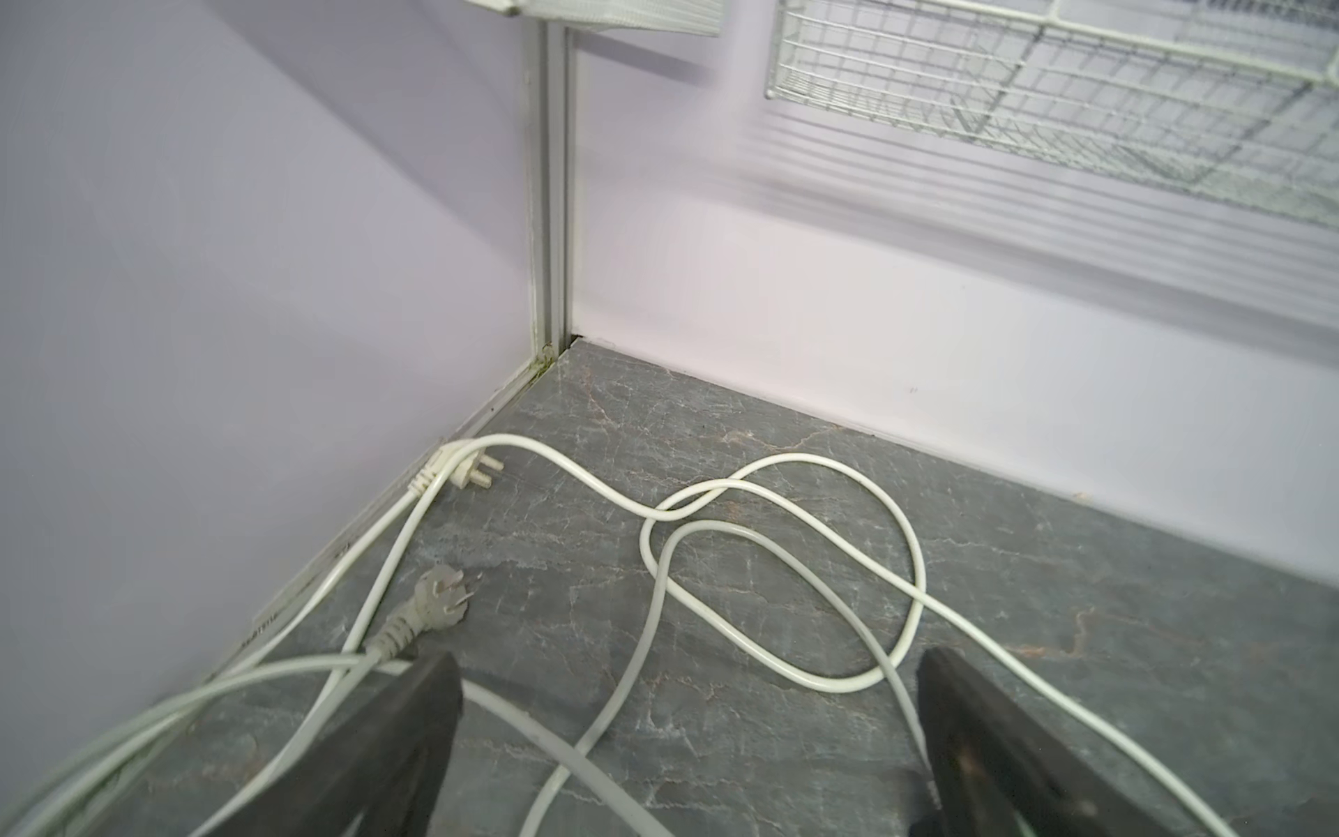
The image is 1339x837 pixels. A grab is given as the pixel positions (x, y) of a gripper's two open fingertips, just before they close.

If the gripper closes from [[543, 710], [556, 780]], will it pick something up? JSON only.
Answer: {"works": false, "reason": "slips"}

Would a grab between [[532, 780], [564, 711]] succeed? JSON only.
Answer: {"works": true}

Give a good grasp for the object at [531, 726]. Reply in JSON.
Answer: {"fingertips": [[457, 747], [524, 674]]}

